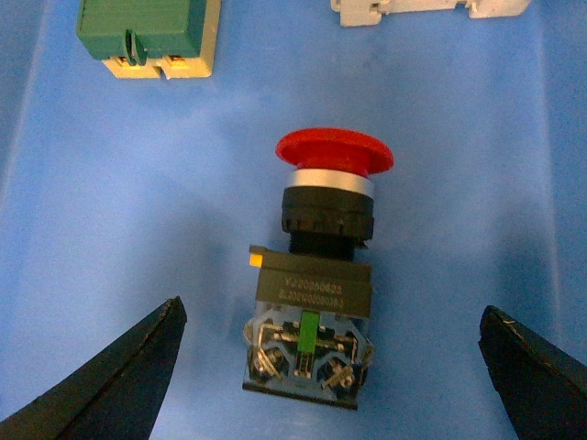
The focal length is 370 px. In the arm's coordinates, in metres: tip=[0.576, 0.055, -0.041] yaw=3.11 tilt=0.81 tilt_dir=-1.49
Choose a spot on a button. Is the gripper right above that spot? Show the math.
Button: pixel (316, 276)
Where the gripper would land: (325, 302)
Error right in the picture ~ -0.002 m
Error up in the picture ~ 0.007 m
Picture right, in the arm's axes = (cos(yaw), sin(yaw)) = (cos(3.11), sin(3.11)) = (-1.000, 0.032)
Picture up, in the arm's axes = (-sin(yaw), cos(yaw)) = (-0.032, -1.000)
Move = error right * picture right + error up * picture up = -0.002 * (-1.000, 0.032) + 0.007 * (-0.032, -1.000) = (0.002, -0.007) m
Target = tip + move = (0.576, 0.055) + (0.002, -0.007) = (0.578, 0.048) m
Distance to move = sqrt(0.002**2 + (-0.007)**2) = 0.007 m
Lined up (within 0.02 m)? 0.007 < 0.02, so yes
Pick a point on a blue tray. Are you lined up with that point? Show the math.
Blue tray: pixel (102, 211)
Where the gripper would land: (325, 302)
Error right in the picture ~ -0.091 m
Error up in the picture ~ 0.038 m
Picture right, in the arm's axes = (cos(yaw), sin(yaw)) = (cos(3.11), sin(3.11)) = (-1.000, 0.032)
Picture up, in the arm's axes = (-sin(yaw), cos(yaw)) = (-0.032, -1.000)
Move = error right * picture right + error up * picture up = -0.091 * (-1.000, 0.032) + 0.038 * (-0.032, -1.000) = (0.090, -0.041) m
Target = tip + move = (0.576, 0.055) + (0.090, -0.041) = (0.666, 0.014) m
Distance to move = sqrt(0.090**2 + (-0.041)**2) = 0.099 m
Lined up (within 0.02 m)? 0.099 >= 0.02, so no
